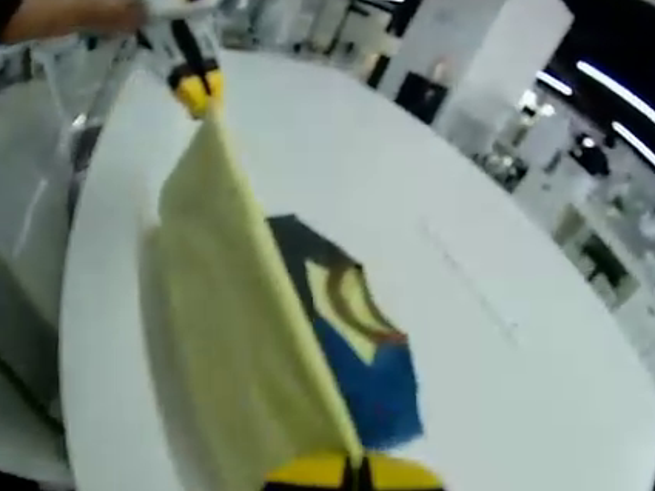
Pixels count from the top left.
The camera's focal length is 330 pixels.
* **est. distance the garment at pixel <361, 350> to the sheet at pixel <230, 303>:** 20.0 cm
* **Euclidean the surface at <535, 456>–the surface at <518, 253>:** 51.9 cm
* **farther object (the garment at pixel <361, 350> | the sheet at pixel <230, 303>):** The garment
* **estimated depth of the surface at <236, 110>:** 76.5 cm
* **the surface at <261, 39> camera depth:** 472.4 cm
* **the surface at <256, 154> observed depth:** 60.2 cm
* **the surface at <489, 425>/the surface at <518, 253> closer to camera:** The surface at <489, 425>
